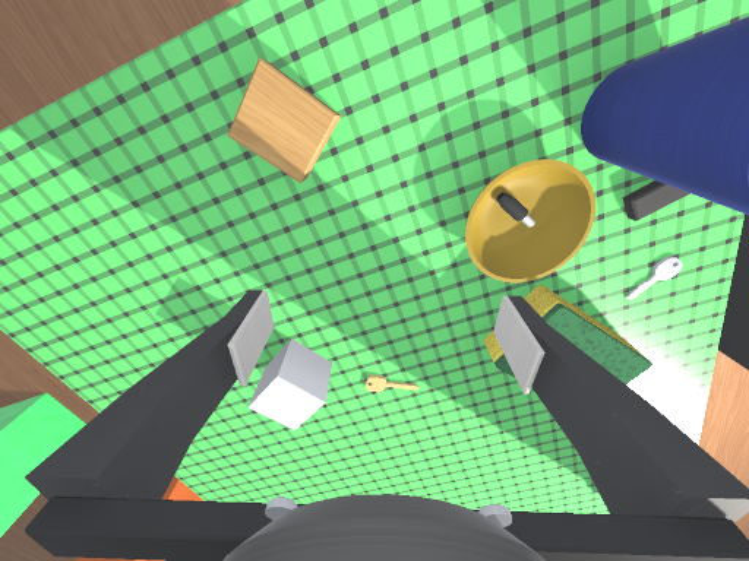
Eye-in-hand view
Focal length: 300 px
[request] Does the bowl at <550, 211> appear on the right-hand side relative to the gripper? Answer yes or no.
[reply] yes
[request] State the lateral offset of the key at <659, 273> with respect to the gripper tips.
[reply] From here, 8.7in to the right.
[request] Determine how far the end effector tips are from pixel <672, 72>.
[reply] Around 6.4in, I'd say.
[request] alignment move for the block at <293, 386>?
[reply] 2.7in to the left and 4.7in down in the end effector's frame.
